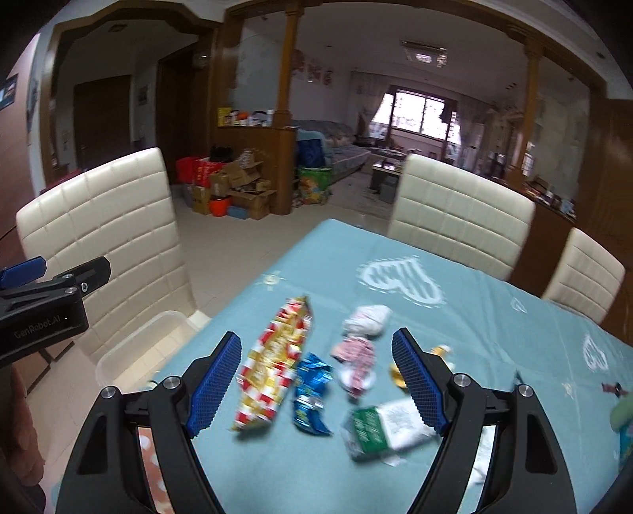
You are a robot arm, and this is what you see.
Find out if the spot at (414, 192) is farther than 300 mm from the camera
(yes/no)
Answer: yes
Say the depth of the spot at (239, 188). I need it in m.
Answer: 2.164 m
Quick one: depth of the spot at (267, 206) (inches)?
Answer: 91.8 in
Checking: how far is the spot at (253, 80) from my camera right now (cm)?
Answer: 187.1 cm
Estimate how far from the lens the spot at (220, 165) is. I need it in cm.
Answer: 206.8 cm
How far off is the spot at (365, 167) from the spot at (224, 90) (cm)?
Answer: 307.8 cm
